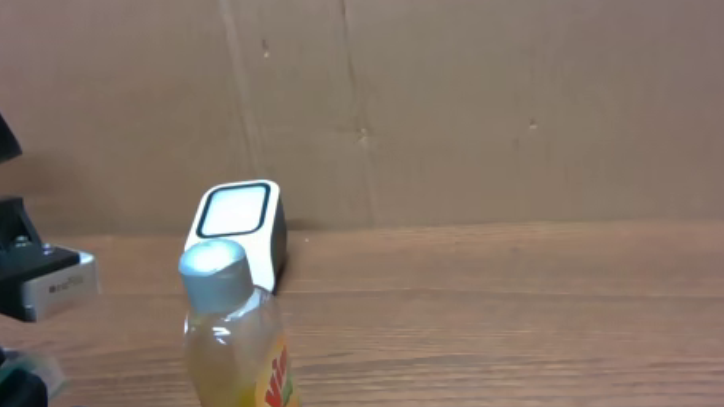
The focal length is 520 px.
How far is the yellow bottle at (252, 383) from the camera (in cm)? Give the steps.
Physical size: about 4.4 cm
Edge pixels: (198, 398), (289, 374)
Apparent size = sqrt((289 - 198)^2 + (398 - 374)^2) = 94 px
Distance = focal length * physical size / apparent size = 520 * 4.4 / 94 = 24.3 cm
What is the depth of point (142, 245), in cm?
70.6
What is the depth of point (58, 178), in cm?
74.1
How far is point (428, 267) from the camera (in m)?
0.541
